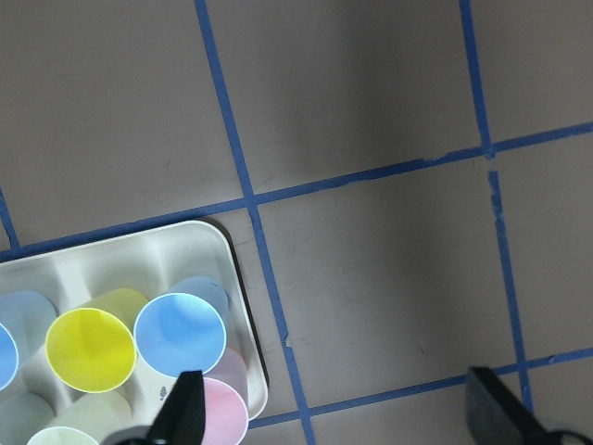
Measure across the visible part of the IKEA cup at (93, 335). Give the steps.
Physical span ≈ 8.1 cm
Endpoints: (83, 390), (101, 295)
Span in pixels = √((101 - 83)² + (390 - 295)²) = 97 px
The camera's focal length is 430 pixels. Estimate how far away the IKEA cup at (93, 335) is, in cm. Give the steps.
Depth = focal length · physical span / span in pixels = 430 · 8.1 / 97 = 35.9 cm
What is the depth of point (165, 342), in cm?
39.7
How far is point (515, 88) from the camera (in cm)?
41.5
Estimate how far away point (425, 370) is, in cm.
46.3
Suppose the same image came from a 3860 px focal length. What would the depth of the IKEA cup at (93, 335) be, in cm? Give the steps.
Depth = focal length · physical span / span in pixels = 3860 · 8.1 / 97 = 322.3 cm
